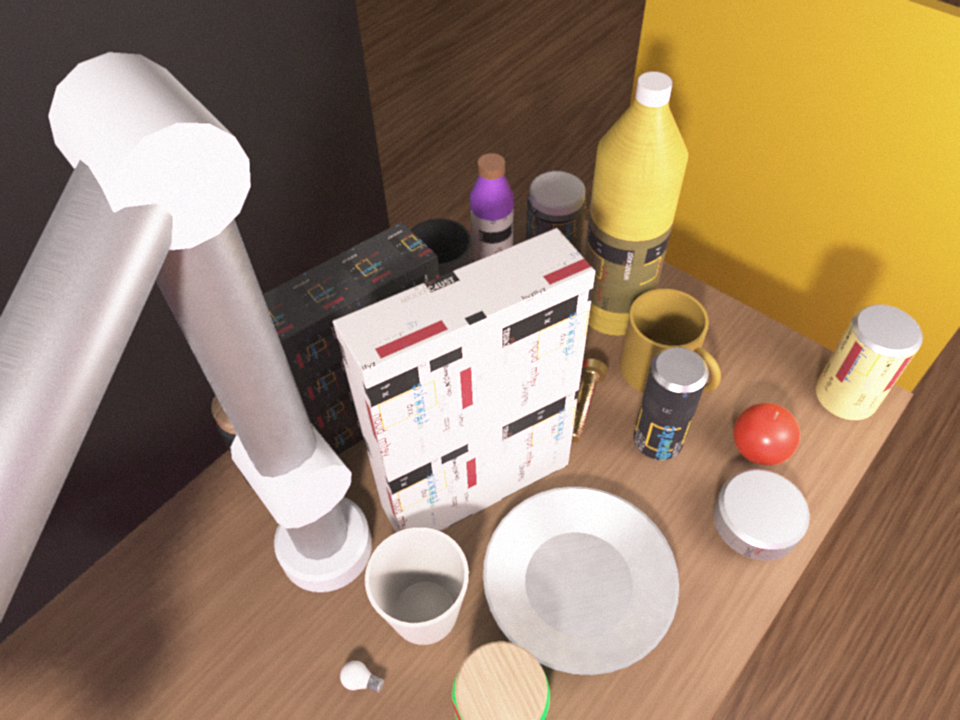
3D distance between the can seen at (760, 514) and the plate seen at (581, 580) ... 18 cm.
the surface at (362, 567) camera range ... 75 cm.
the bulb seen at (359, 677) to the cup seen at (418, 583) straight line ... 10 cm.
